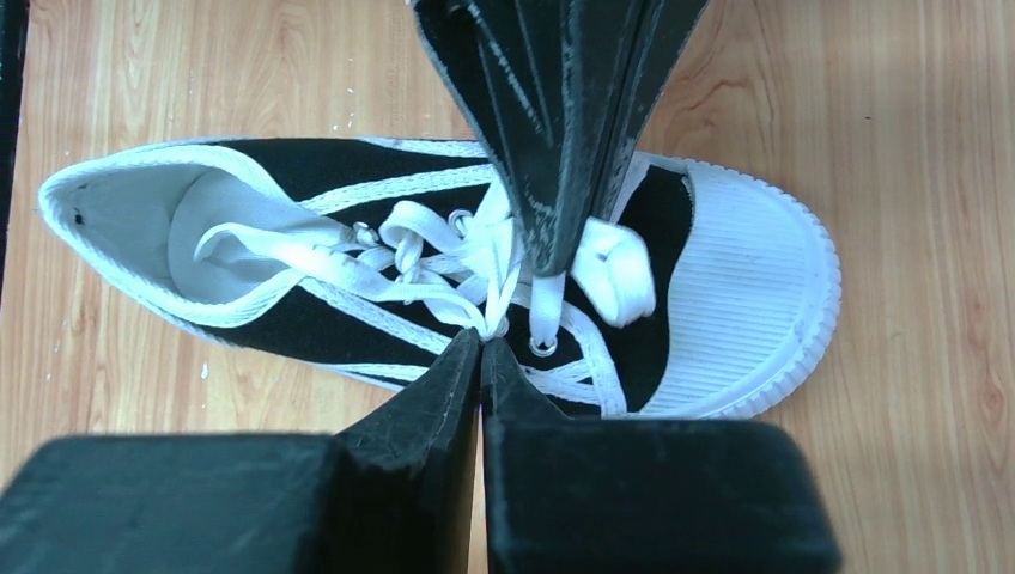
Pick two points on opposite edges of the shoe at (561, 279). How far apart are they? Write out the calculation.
Real size: about 22.4 cm
Edges: (74, 250), (839, 297)
Size in pixels = sqrt((839 - 74)^2 + (297 - 250)^2) = 766 px
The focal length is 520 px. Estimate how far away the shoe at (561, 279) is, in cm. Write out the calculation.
Distance from the camera = focal length * real size / size in pixels = 520 * 22.4 / 766 = 15.2 cm
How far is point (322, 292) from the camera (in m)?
0.148
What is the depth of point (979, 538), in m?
0.160
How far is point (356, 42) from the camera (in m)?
0.234
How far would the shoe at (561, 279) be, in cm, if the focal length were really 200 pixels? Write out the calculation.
Distance from the camera = focal length * real size / size in pixels = 200 * 22.4 / 766 = 5.8 cm
